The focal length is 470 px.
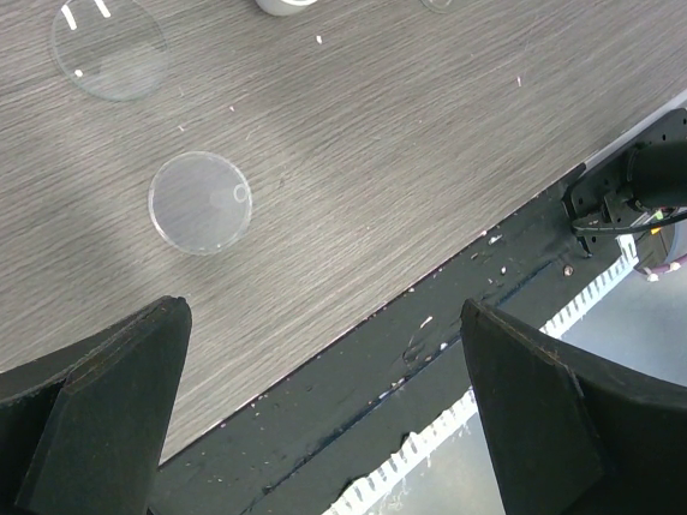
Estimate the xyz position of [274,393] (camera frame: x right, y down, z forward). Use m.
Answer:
(-0.047, 0.092, 0.322)

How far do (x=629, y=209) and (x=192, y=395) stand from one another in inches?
16.89

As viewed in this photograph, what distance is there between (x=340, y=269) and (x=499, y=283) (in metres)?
0.152

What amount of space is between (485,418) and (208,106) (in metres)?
0.245

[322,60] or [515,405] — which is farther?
[322,60]

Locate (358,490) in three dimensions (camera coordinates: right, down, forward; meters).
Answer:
(0.011, 0.174, 0.354)

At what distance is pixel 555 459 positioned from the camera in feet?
0.293

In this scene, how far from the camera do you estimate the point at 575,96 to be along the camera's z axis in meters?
0.434

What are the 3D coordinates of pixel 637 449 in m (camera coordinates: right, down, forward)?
(0.041, 0.027, 0.066)

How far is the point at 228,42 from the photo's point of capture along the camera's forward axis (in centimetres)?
29.3

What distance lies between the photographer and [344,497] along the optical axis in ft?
1.146

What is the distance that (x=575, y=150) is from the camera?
1.438ft

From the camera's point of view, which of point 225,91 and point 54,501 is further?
point 225,91

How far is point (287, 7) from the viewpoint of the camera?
277mm

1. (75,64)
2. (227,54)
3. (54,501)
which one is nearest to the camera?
(54,501)

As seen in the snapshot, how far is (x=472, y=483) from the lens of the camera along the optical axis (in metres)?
0.405

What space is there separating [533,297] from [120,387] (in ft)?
1.277

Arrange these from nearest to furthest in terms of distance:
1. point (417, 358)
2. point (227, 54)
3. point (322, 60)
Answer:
point (227, 54) < point (322, 60) < point (417, 358)

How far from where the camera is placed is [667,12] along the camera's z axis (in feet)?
1.596

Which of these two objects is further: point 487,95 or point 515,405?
point 487,95

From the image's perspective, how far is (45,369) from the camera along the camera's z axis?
0.281 ft

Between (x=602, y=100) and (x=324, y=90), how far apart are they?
29.3 cm

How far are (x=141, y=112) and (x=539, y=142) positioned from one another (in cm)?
32.7
